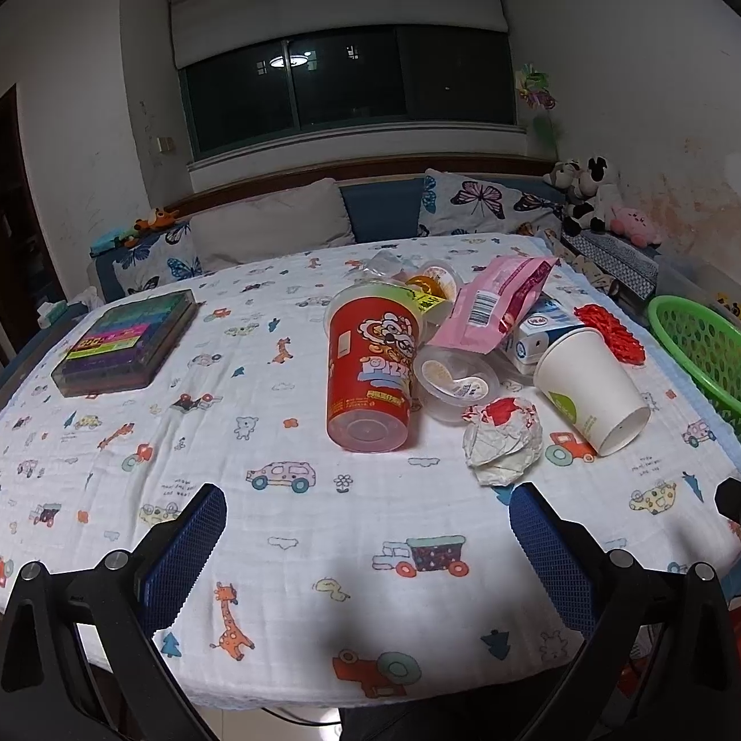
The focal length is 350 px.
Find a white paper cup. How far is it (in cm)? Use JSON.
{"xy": [579, 374], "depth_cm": 22.3}
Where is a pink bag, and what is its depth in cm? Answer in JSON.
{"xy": [500, 297], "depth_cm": 25.5}
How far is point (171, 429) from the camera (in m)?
0.301
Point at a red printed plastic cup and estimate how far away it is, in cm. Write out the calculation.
Location: (373, 322)
Edge pixels: (328, 367), (411, 367)
Span in pixels = 411 - 328 = 83 px
Real span ~ 6.0 cm
Depth = focal length * real span / span in pixels = 350 * 6.0 / 83 = 25.3 cm
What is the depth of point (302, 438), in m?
0.279
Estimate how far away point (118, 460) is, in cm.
27.5
